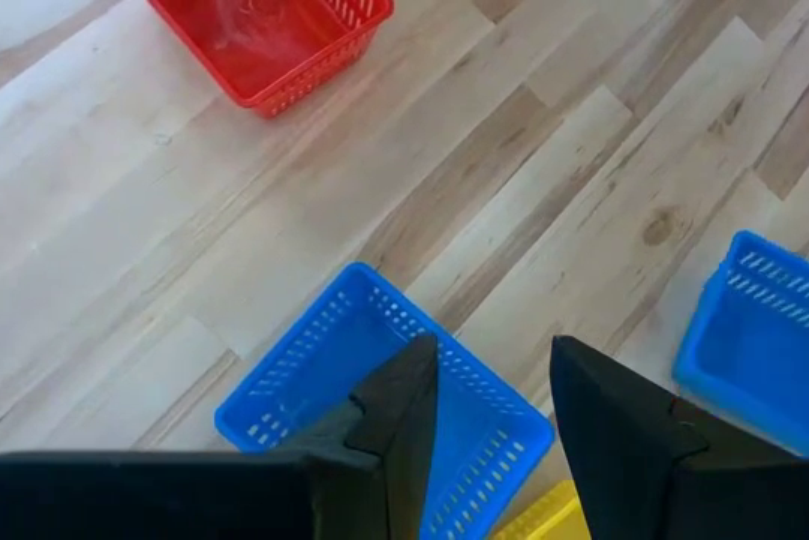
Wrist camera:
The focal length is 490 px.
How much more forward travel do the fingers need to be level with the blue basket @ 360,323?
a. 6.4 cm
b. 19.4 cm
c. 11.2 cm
b. 19.4 cm

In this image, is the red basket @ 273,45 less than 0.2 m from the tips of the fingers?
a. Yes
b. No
b. No

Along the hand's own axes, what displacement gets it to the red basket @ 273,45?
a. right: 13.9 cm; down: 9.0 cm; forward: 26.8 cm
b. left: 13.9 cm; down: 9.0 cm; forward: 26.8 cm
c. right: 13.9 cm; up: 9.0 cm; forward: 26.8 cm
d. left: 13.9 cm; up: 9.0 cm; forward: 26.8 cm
d. left: 13.9 cm; up: 9.0 cm; forward: 26.8 cm

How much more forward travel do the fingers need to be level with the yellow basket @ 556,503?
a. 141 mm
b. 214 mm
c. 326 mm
a. 141 mm

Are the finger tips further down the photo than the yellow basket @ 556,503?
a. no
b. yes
a. no

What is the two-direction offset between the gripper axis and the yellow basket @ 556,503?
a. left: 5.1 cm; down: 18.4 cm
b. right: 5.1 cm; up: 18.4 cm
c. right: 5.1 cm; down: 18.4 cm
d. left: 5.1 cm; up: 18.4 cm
c. right: 5.1 cm; down: 18.4 cm

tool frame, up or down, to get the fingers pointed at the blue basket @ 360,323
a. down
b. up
a. down

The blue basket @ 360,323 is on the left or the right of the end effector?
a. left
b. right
a. left

